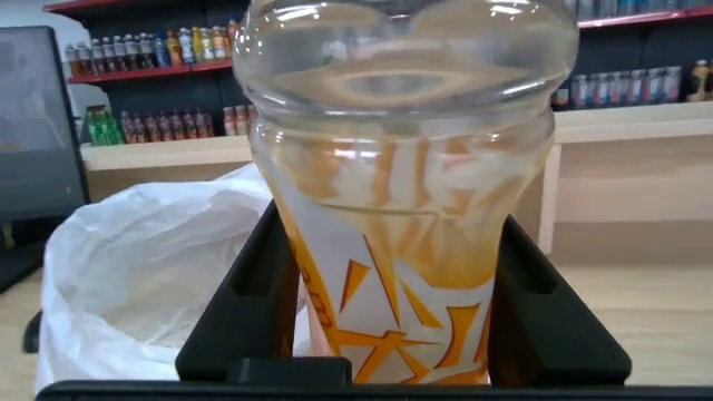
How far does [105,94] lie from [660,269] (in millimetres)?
2384

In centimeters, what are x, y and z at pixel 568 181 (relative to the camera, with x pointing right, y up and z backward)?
(33.0, 3.2, -55.3)

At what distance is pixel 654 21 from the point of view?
64.76 inches

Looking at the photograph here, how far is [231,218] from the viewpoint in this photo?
51.4 centimetres

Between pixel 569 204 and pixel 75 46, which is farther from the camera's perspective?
pixel 75 46

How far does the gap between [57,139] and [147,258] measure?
0.835ft

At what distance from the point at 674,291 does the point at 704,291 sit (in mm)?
30

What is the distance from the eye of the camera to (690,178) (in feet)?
1.72

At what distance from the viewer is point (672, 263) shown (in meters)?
0.45

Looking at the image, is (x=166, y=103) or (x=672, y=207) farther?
(x=166, y=103)

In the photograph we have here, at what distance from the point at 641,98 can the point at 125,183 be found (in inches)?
78.41

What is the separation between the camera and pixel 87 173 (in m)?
0.60

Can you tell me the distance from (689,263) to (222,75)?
2044 mm

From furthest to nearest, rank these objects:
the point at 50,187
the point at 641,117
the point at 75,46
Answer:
the point at 75,46 > the point at 50,187 > the point at 641,117

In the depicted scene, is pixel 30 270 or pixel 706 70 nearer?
pixel 30 270

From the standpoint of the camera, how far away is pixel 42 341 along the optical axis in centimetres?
31.4

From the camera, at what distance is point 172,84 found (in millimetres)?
1967

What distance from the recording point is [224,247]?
565 millimetres

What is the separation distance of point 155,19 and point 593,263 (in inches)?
84.92

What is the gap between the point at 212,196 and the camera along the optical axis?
0.46 metres

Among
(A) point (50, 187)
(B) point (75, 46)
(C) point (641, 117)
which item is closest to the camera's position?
(C) point (641, 117)

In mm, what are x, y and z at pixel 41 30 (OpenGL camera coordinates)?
(-463, 255, -539)

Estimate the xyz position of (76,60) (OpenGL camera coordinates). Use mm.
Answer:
(-1377, 703, -1797)
